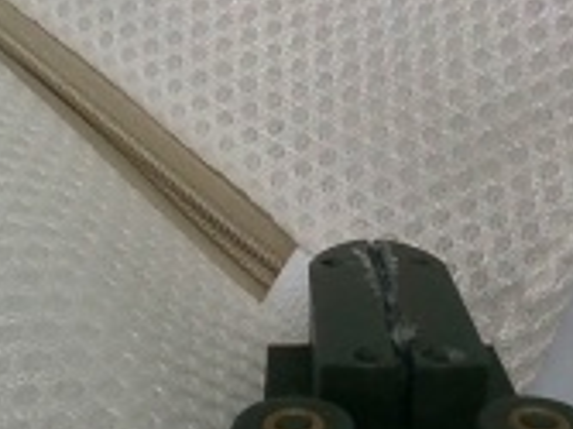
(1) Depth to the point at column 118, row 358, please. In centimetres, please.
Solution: 9.2
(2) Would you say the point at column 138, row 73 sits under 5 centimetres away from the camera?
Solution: nope
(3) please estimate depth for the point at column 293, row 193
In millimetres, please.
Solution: 105
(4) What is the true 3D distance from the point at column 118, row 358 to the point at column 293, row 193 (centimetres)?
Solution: 3.3
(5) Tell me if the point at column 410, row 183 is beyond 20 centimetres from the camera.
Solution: nope
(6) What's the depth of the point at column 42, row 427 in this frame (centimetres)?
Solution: 8.8
